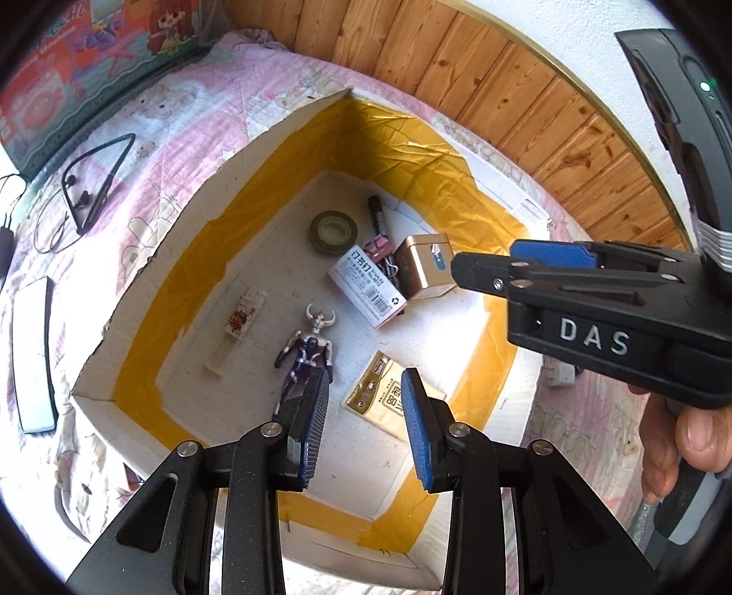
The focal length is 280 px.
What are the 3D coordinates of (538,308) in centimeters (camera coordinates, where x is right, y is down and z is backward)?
(4.9, 0.2, -6.7)

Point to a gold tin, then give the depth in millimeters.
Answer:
[422,267], 239 millimeters

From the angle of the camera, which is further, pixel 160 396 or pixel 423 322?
pixel 423 322

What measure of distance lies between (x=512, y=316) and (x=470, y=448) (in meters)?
0.039

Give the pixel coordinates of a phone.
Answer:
(34,357)

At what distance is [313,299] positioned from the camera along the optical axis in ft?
0.822

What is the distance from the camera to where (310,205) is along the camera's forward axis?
27.8cm

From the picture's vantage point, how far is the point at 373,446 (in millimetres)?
223

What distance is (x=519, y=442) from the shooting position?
12.8 cm

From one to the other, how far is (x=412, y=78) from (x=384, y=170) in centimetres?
29.9

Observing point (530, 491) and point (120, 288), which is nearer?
point (530, 491)

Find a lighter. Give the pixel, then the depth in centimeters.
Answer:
(239, 320), 21.6 centimeters

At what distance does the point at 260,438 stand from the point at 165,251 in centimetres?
11.3

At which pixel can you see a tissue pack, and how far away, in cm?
(381, 389), 21.5 cm

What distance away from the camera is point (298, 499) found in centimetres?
17.3

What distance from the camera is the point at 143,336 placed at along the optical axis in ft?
0.443

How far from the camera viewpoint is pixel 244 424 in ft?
0.652

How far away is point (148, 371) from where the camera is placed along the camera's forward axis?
154 millimetres

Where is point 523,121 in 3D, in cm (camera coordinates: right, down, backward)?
(28.0, -31.5, -35.7)

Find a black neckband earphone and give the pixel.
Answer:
(109, 181)

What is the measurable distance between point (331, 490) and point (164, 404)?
6.04 inches

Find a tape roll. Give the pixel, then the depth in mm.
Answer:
(333,230), 271 mm

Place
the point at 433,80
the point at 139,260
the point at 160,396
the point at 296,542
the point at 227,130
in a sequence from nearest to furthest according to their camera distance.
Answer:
the point at 296,542, the point at 160,396, the point at 139,260, the point at 227,130, the point at 433,80
